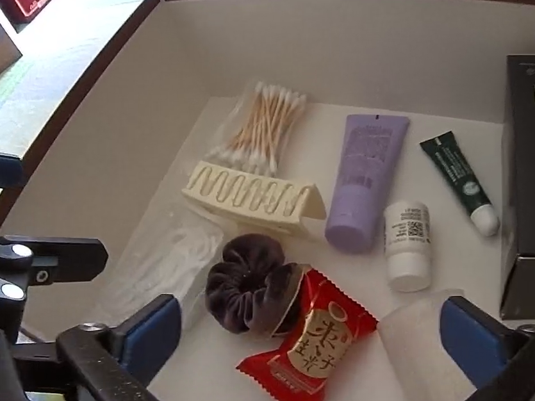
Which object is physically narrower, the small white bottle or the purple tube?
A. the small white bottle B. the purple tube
A
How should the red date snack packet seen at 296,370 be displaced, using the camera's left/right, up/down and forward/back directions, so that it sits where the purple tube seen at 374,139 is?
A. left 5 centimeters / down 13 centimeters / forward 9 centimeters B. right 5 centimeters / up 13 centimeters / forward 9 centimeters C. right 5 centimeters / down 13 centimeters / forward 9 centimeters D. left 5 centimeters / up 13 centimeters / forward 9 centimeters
B
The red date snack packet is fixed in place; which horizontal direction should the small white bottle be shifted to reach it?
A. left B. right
A
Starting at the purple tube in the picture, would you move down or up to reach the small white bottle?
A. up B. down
B
